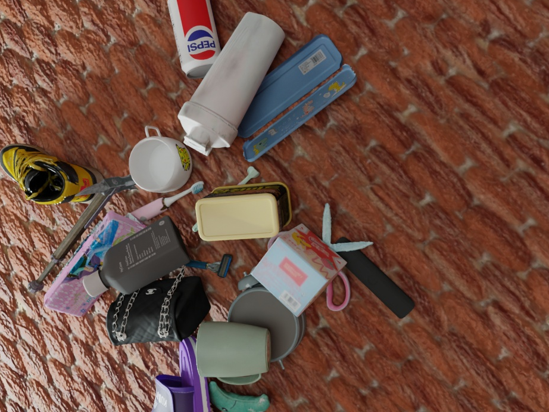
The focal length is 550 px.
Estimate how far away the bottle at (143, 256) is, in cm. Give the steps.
Opposite edges: (84, 288), (181, 237)
Physical span parallel to the image plane: about 18.1 cm
Span in the image = sqrt((181 - 84)^2 + (288 - 237)^2) = 110 px
Depth = focal length * physical span / span in the image = 550 * 18.1 / 110 = 90.5 cm
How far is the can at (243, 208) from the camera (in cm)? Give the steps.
Opposite edges: (195, 216), (291, 208)
Physical span parallel to the image plane: about 14.8 cm
Span in the image = sqrt((291 - 195)^2 + (216 - 208)^2) = 96 px
Depth = focal length * physical span / span in the image = 550 * 14.8 / 96 = 84.8 cm
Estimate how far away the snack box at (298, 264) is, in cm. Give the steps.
Opposite edges: (321, 239), (272, 295)
Physical span parallel to the image plane: about 10.8 cm
Span in the image = sqrt((321 - 272)^2 + (295 - 239)^2) = 74 px
Depth = focal length * physical span / span in the image = 550 * 10.8 / 74 = 80.3 cm
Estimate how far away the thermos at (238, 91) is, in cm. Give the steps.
Opposite edges: (270, 19), (192, 149)
Physical span parallel to the image plane: about 23.3 cm
Span in the image = sqrt((270 - 192)^2 + (149 - 19)^2) = 152 px
Depth = focal length * physical span / span in the image = 550 * 23.3 / 152 = 84.3 cm
